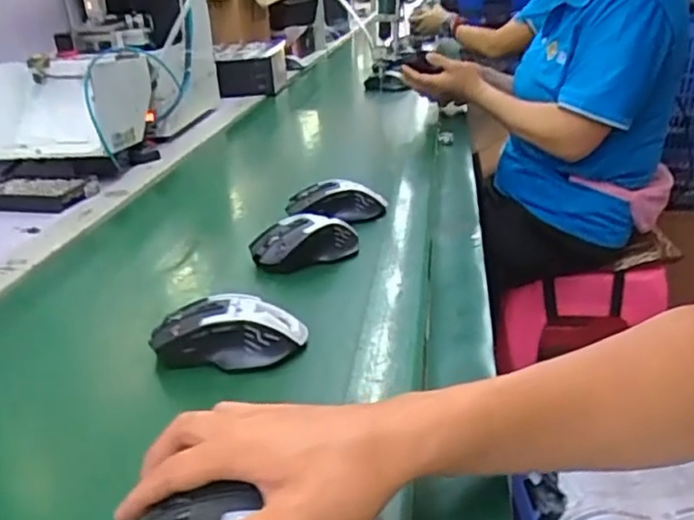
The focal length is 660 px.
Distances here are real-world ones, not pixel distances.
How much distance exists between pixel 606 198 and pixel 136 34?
2.778 ft

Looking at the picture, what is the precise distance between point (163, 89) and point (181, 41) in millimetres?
107

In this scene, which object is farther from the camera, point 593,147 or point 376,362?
point 593,147

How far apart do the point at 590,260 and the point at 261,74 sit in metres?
0.827

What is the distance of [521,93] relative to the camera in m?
1.190

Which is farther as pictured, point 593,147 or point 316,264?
point 593,147

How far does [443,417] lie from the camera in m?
0.311

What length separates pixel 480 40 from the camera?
2.054 metres

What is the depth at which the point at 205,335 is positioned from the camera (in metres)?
0.482

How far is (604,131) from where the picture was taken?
3.488 feet

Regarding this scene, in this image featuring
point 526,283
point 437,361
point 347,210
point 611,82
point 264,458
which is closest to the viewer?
point 264,458

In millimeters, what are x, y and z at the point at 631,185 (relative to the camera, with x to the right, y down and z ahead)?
(498, -129, 1159)

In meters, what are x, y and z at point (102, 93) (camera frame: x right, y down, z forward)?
(-0.372, -0.253, 1.015)

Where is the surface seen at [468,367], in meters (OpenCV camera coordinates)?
(0.089, 0.078, 0.478)

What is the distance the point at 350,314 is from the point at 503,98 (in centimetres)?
72.6

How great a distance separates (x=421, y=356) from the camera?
1.617 feet

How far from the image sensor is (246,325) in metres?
0.485

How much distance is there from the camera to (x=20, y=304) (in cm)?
62.6

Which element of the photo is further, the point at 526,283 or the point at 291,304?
the point at 526,283

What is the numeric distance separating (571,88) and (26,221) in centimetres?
83.0

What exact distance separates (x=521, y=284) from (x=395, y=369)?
0.764 m

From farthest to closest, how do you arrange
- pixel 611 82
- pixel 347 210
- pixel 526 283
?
pixel 526 283
pixel 611 82
pixel 347 210

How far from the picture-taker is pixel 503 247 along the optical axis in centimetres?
121.4
